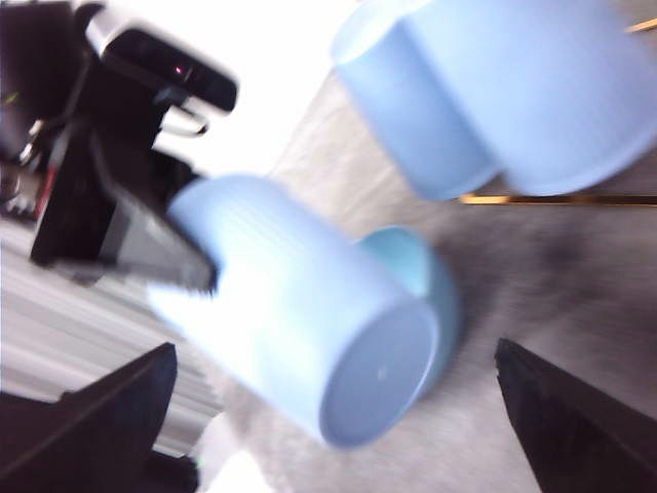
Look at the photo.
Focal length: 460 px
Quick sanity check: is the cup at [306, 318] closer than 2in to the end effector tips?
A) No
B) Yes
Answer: B
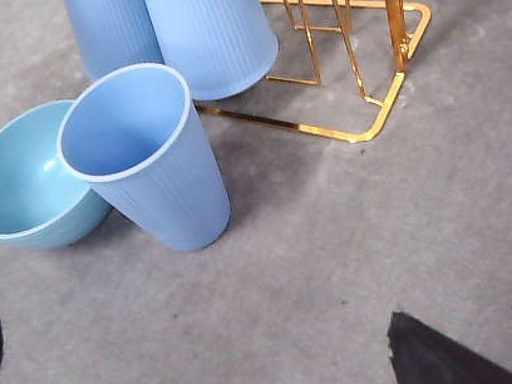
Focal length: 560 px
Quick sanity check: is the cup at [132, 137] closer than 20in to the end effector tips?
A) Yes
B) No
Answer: A
